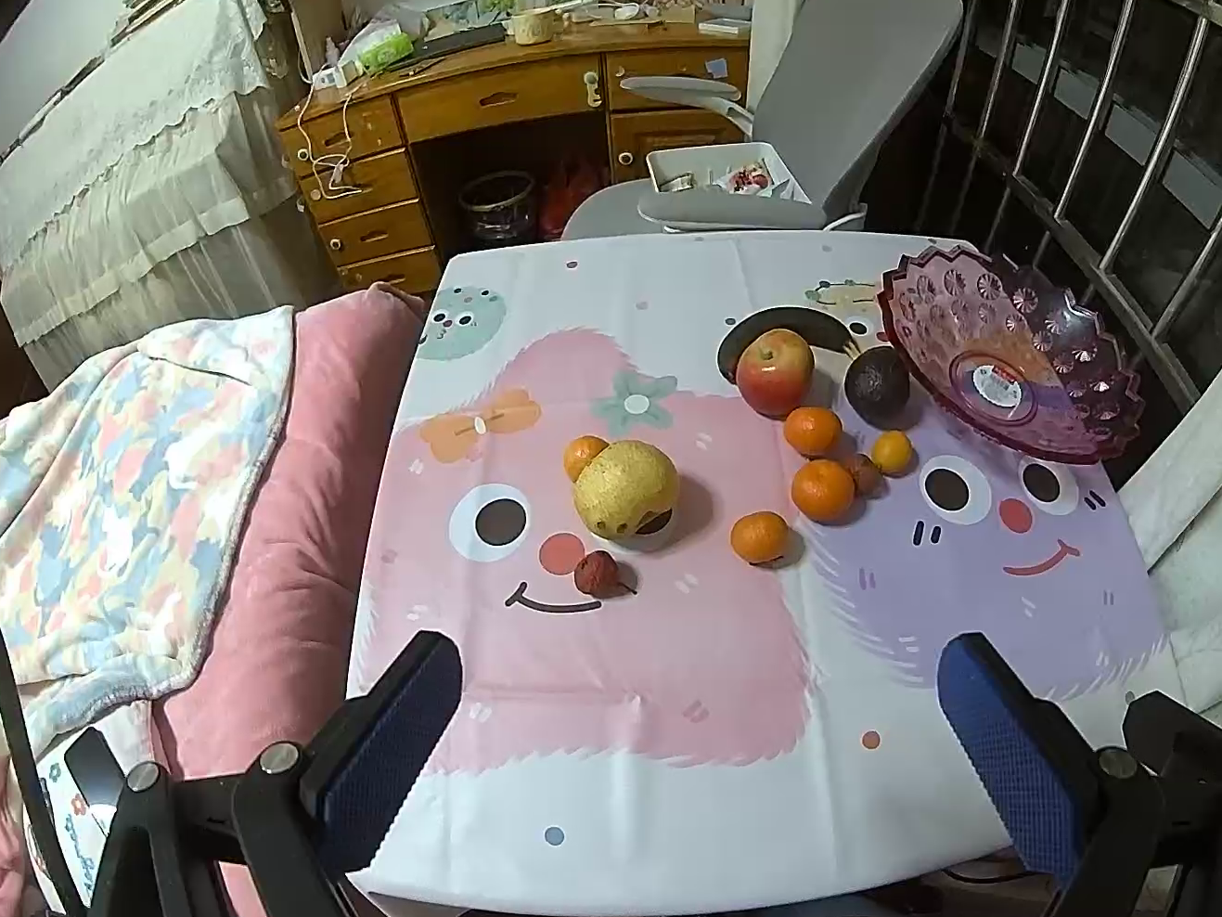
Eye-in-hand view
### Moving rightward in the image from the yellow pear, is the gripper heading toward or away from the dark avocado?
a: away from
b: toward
b

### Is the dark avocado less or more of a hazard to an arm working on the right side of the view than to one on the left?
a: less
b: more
b

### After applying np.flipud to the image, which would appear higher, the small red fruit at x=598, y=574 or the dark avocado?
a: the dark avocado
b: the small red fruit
b

